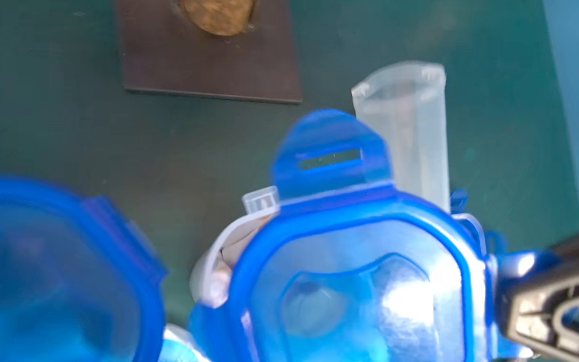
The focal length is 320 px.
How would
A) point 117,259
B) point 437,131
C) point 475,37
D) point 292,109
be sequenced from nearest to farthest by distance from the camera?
point 117,259, point 437,131, point 292,109, point 475,37

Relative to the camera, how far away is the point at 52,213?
0.11 metres

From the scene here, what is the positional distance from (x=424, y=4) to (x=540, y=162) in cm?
26.4

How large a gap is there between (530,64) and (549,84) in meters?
0.05

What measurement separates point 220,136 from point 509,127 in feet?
1.27

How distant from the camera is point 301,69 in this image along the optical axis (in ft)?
1.06

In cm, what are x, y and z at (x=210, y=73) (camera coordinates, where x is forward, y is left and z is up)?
(28.6, 6.3, 7.8)

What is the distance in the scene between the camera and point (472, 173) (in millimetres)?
386

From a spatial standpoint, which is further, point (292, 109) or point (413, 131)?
point (292, 109)

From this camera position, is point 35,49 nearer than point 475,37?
Yes

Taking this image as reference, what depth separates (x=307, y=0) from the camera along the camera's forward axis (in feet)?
1.12

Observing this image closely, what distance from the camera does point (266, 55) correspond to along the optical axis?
12.17 inches

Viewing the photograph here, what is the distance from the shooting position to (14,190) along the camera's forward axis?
106 millimetres

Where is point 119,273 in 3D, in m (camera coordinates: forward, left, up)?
(0.110, 0.058, -0.030)

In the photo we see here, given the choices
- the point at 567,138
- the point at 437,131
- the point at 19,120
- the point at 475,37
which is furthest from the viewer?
the point at 567,138

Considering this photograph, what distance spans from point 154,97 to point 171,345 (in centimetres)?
17.4

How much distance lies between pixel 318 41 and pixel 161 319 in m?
0.29

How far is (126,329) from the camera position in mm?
109

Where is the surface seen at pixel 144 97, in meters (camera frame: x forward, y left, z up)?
(0.267, 0.108, 0.055)

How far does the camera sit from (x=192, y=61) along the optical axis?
0.28 m

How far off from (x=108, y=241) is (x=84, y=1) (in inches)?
8.84

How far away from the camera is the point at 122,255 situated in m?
0.11

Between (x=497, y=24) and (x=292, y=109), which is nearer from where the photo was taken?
(x=292, y=109)
